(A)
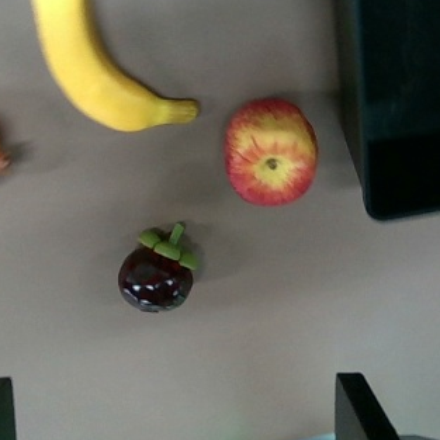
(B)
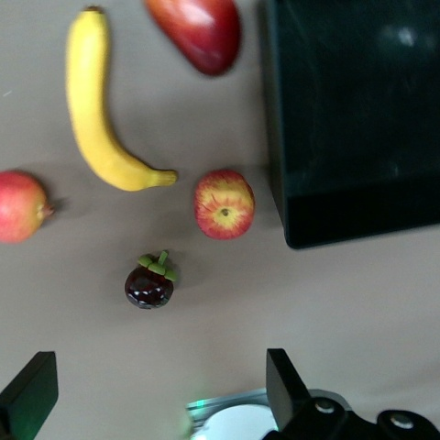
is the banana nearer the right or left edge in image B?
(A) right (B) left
B
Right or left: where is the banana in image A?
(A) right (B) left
B
